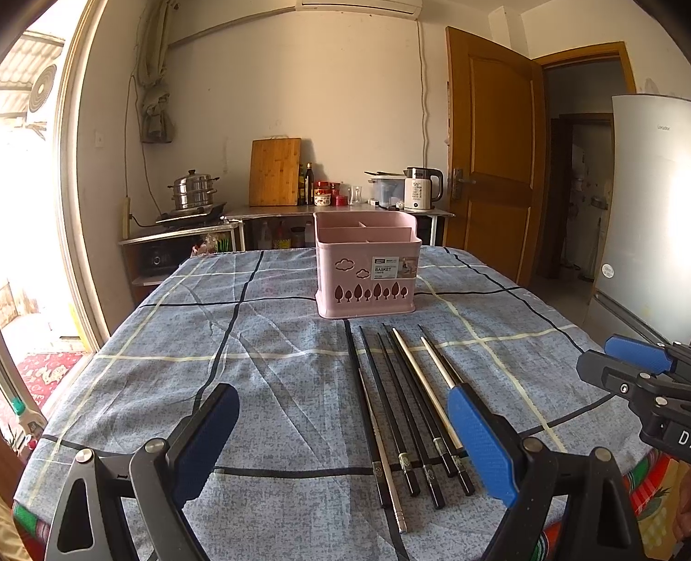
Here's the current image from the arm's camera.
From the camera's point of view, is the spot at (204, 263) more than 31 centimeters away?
yes

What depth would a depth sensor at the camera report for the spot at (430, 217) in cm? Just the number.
145.7

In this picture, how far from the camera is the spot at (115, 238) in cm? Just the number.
114.7

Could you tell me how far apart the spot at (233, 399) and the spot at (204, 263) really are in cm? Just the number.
63.4

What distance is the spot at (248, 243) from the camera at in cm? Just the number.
148.0

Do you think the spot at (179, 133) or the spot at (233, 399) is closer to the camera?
spot at (233, 399)

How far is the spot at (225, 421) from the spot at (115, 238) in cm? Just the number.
162.5

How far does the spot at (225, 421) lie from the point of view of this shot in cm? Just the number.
9.0

